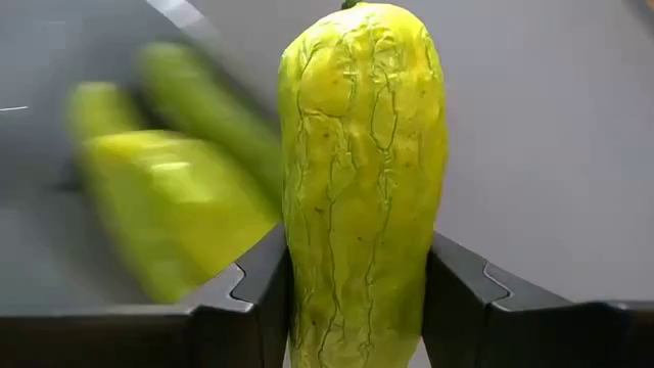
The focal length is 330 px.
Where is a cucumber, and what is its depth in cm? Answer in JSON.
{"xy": [362, 90], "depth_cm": 6.7}
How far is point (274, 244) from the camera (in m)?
0.085
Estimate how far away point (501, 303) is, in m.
0.058
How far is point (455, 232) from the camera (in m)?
0.236
